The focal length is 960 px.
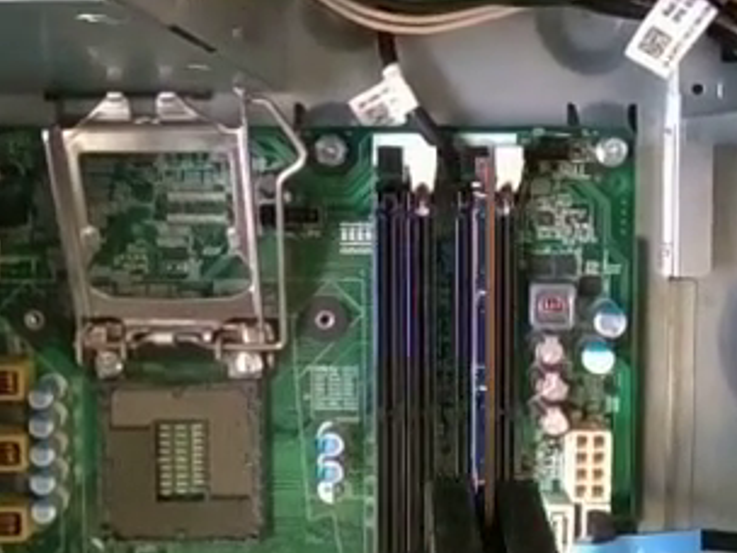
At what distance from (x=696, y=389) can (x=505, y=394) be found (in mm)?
57

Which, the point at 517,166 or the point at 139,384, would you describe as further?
the point at 139,384

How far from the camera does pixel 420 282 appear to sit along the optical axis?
244mm

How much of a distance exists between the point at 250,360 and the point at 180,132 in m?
0.064

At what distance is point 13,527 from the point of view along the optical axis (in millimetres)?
254

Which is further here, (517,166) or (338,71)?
(338,71)

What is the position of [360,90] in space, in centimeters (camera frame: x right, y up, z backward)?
(-0.2, 4.9, -25.3)

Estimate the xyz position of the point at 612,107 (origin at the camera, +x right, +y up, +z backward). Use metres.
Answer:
(0.065, 0.045, -0.252)

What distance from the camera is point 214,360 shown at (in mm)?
252

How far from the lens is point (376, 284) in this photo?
24.4 cm

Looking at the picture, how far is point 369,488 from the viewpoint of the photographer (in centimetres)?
25.7

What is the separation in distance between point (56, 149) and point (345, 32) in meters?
0.079

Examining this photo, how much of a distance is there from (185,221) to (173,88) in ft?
0.158

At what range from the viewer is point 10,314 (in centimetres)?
25.3

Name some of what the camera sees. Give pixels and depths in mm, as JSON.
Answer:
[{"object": "open silver processor socket", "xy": [170, 457], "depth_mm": 256}]

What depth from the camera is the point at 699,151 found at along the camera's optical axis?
0.811 ft

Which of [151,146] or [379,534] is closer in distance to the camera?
[151,146]

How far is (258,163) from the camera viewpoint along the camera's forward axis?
0.243 metres
